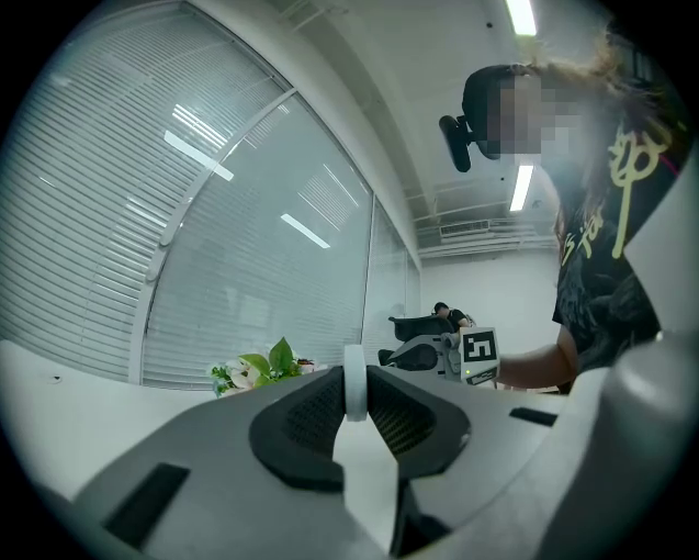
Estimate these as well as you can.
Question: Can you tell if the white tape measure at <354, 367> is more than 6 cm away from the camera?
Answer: yes

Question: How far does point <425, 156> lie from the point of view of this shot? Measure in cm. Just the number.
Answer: 188.7

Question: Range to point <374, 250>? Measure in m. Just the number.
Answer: 1.398

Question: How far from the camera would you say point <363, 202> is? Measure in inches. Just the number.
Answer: 52.6

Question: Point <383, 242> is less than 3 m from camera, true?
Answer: yes

